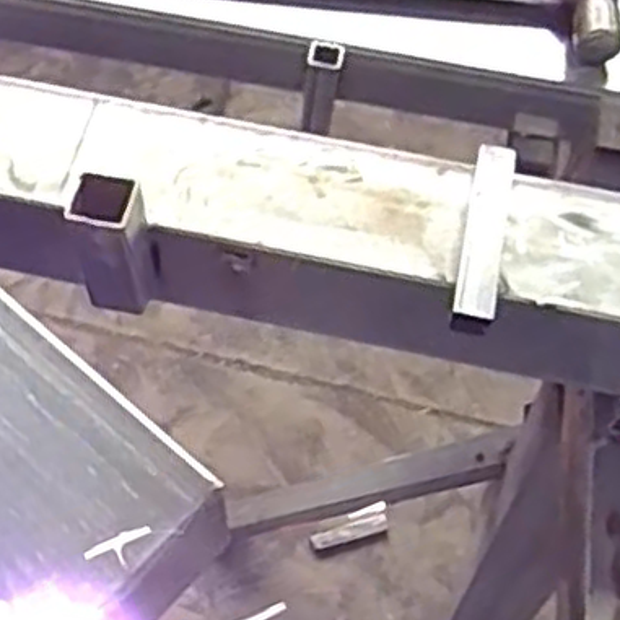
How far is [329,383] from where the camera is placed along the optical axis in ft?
4.33

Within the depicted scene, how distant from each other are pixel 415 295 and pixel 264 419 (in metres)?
0.76

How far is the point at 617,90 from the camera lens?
0.67m

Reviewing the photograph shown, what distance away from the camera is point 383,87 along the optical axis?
2.259 feet

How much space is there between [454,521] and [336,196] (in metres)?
0.76

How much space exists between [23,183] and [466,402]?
851 millimetres

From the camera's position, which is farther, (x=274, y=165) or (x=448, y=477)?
(x=448, y=477)

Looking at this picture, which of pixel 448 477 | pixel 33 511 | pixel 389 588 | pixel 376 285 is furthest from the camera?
pixel 389 588

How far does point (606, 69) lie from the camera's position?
674 millimetres

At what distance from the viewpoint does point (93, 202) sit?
507mm

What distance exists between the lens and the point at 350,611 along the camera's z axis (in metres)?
1.19

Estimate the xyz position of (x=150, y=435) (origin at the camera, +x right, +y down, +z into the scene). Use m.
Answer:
(-0.061, 0.048, 0.406)

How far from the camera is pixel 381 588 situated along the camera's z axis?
1.20 metres

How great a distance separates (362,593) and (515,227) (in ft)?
2.45

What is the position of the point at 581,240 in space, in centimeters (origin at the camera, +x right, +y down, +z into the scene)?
(13.9, -3.6, 55.2)

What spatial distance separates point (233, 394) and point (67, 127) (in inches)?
30.24

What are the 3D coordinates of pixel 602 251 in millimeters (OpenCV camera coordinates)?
(149, -30, 550)

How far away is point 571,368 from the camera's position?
1.942 ft

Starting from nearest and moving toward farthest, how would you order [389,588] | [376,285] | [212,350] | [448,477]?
[376,285]
[448,477]
[389,588]
[212,350]

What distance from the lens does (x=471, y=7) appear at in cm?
68.3

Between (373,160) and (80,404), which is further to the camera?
(373,160)

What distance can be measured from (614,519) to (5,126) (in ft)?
1.29

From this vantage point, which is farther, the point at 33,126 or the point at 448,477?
the point at 448,477
